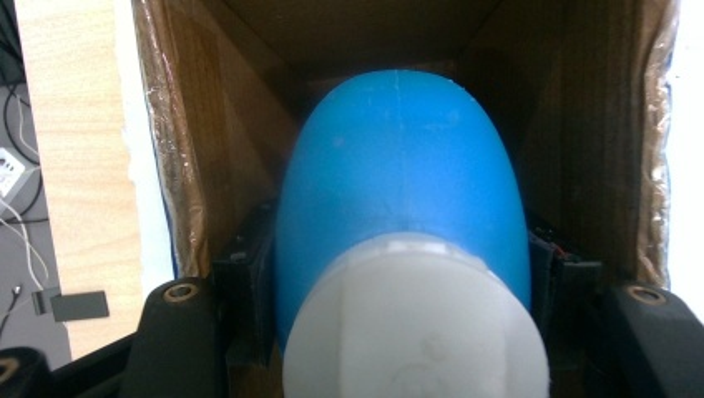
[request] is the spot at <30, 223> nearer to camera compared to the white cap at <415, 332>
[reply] No.
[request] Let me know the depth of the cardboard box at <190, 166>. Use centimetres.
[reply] Looks like 7.8 cm.
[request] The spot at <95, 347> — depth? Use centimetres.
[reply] Looks like 28.4 cm.
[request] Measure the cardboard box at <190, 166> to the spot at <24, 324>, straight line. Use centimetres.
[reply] I get 138.0 cm.
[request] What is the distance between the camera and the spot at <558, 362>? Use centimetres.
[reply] Somewhere near 7.3 cm.
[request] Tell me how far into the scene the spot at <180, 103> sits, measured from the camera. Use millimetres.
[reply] I'd estimate 76 mm.
